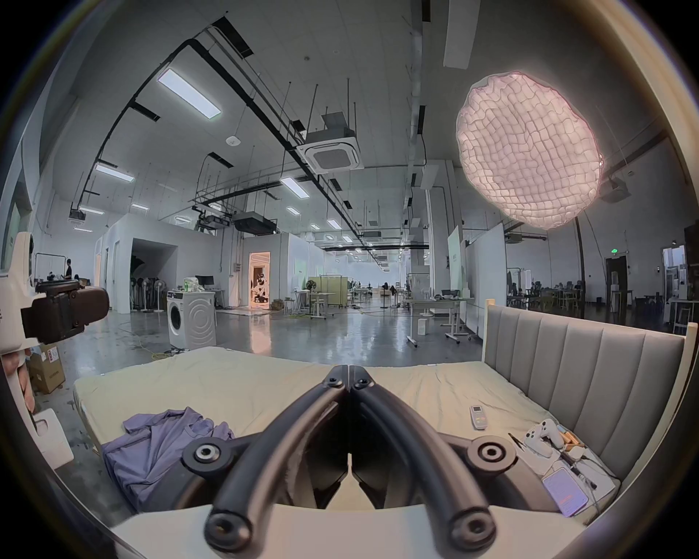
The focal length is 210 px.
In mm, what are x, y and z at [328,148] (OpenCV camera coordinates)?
(-362, -2230, 3056)

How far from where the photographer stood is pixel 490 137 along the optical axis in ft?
2.40

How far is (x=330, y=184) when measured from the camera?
772.8cm

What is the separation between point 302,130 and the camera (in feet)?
15.18

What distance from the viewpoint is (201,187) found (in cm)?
648.7

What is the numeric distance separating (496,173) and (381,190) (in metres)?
7.86

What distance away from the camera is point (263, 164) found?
594.8 cm

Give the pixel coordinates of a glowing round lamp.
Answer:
(528,150)

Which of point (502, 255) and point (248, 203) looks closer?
point (502, 255)

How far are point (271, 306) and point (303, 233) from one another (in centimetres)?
326.6

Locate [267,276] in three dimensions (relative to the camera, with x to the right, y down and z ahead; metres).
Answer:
(-3.179, -0.112, 7.569)

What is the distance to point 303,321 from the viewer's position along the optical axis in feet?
18.19

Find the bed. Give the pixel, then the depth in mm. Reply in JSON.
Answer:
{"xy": [235, 381], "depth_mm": 846}

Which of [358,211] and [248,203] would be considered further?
[358,211]

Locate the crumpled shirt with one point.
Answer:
(152, 450)

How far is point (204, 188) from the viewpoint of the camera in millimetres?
6577

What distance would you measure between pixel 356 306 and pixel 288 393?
22.058 feet

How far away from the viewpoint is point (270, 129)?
110.16 inches

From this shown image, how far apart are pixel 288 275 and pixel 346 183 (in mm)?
4245
